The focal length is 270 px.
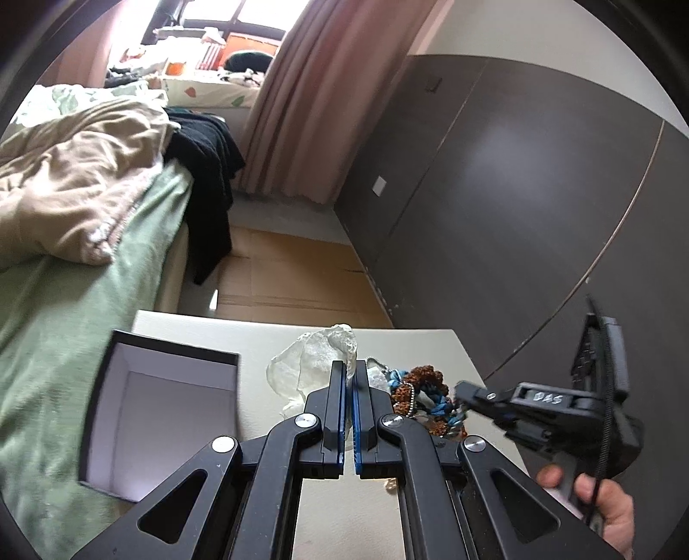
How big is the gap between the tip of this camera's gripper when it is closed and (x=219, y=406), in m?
0.131

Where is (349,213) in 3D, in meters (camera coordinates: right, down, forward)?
(0.014, -0.502, 1.504)

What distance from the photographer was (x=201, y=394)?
7.36 inches

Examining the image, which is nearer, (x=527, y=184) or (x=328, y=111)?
(x=527, y=184)

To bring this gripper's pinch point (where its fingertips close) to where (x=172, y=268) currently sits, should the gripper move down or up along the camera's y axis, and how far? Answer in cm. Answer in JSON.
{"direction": "up", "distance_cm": 10.4}

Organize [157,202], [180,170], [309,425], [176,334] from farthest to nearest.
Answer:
[180,170] > [157,202] > [176,334] > [309,425]

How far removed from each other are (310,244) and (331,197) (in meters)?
0.513

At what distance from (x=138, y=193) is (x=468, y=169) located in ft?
3.070

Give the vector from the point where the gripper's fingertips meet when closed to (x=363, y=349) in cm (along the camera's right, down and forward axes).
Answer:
(2.0, 2.4, 17.9)

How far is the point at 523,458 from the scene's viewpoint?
49.6 cm

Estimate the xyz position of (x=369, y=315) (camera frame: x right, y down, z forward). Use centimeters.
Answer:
(9.4, 6.4, 107.7)

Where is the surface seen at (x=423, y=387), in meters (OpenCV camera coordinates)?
(0.086, 0.097, 0.275)

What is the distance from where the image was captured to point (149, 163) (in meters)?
0.381

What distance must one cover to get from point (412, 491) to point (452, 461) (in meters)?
0.021

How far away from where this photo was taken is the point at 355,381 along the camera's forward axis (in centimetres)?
11.0

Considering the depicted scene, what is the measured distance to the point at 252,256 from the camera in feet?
3.467

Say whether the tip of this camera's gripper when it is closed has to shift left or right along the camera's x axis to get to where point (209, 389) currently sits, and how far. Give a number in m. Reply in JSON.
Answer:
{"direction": "left", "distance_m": 0.116}

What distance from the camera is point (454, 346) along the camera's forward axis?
1.232 ft

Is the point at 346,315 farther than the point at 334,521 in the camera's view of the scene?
Yes

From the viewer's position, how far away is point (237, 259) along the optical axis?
1003 millimetres

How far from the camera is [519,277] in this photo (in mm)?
610

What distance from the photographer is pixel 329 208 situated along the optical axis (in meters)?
1.687

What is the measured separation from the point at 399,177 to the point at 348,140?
1.467ft

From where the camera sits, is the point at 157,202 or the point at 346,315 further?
the point at 346,315

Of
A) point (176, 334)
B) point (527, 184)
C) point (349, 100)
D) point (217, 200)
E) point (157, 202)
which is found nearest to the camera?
point (176, 334)

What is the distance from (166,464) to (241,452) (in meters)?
0.140

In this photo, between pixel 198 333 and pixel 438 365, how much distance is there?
294 millimetres
